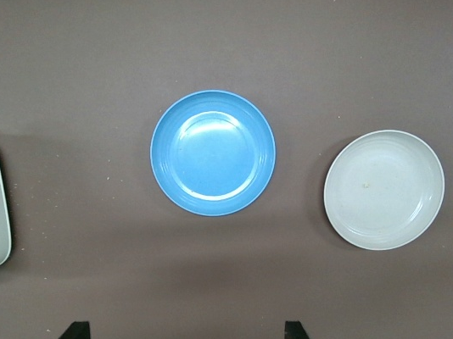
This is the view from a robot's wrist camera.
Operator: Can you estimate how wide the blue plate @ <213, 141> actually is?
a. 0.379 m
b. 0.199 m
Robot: b. 0.199 m
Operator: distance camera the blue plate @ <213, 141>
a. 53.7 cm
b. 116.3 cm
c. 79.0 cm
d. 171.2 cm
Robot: a. 53.7 cm
